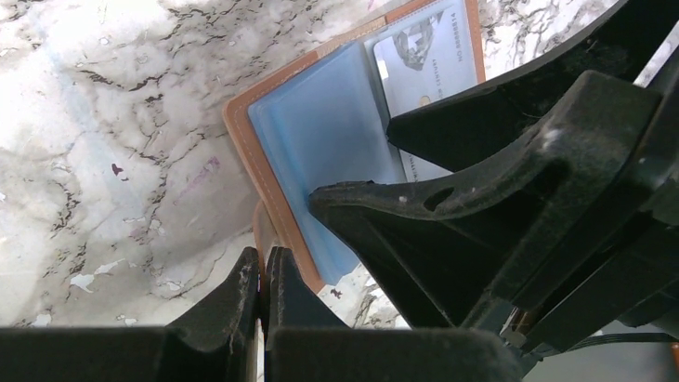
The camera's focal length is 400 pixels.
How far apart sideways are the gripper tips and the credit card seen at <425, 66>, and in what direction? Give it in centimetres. 7.8 centimetres right
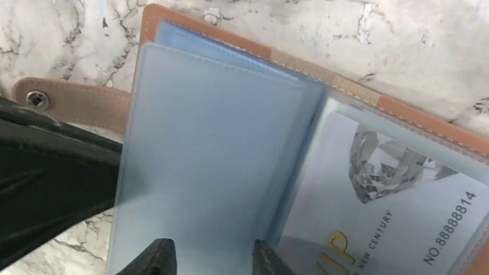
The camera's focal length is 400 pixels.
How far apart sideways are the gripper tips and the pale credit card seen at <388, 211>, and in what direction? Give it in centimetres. 5.5 centimetres right
